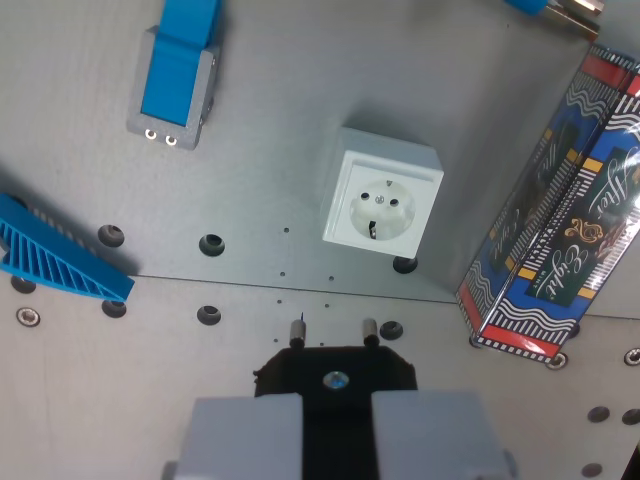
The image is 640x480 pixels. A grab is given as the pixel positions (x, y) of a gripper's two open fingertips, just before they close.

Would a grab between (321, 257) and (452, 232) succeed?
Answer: No

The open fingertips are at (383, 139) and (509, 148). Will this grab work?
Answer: No

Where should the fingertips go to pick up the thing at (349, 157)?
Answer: [[314, 176], [439, 203]]

